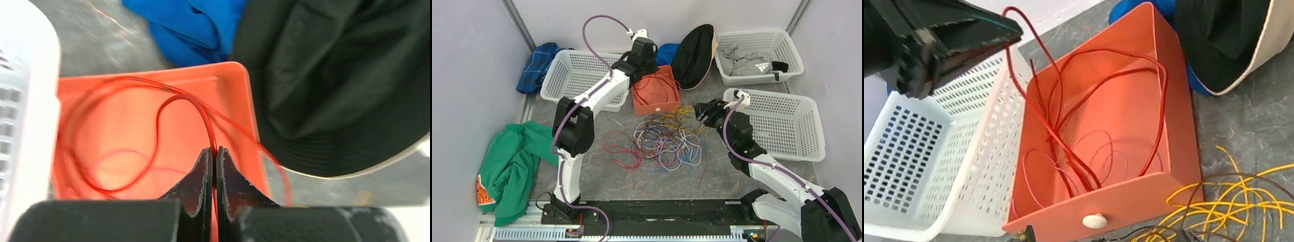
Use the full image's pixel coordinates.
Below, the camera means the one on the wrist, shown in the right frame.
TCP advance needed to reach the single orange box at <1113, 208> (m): 0.127
